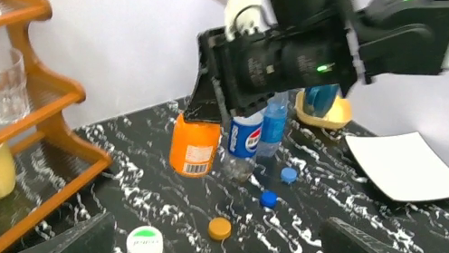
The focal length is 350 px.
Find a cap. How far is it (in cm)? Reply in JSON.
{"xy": [146, 239], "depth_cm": 31.5}
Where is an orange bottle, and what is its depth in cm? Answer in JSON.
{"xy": [196, 140], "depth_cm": 46.5}
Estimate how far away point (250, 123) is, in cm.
62.4
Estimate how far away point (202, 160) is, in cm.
48.7
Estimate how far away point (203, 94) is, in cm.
40.5
